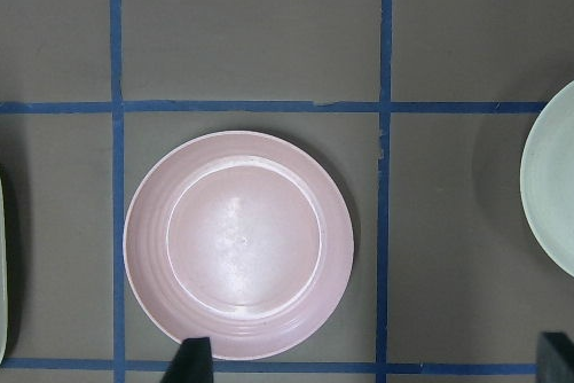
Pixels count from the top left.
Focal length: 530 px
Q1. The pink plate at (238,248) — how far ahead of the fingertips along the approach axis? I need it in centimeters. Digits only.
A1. 32.3

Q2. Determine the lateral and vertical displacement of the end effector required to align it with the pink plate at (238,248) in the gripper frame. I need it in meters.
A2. left: 0.098, down: 0.065

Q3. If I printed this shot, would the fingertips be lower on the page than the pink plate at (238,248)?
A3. yes

